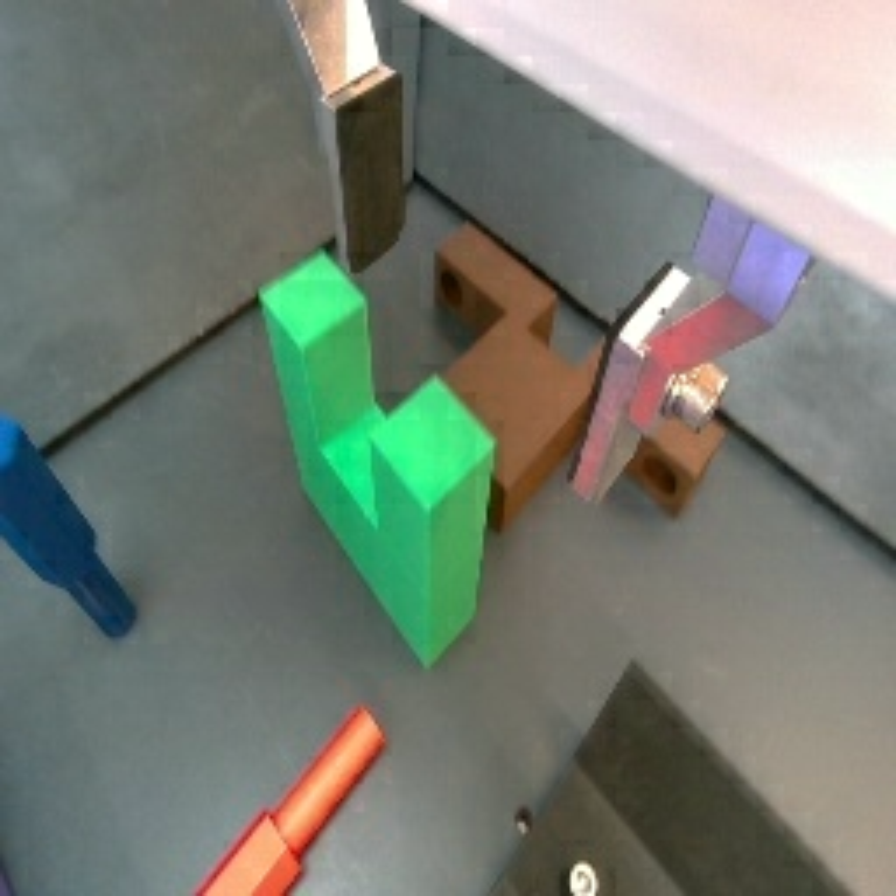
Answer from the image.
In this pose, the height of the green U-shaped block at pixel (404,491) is ten centimetres.
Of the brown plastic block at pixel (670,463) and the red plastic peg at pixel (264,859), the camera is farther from the brown plastic block.
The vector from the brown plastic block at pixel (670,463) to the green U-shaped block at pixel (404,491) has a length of sixteen centimetres.
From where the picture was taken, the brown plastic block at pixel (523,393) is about twenty-eight centimetres away.
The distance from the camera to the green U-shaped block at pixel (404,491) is eighteen centimetres.
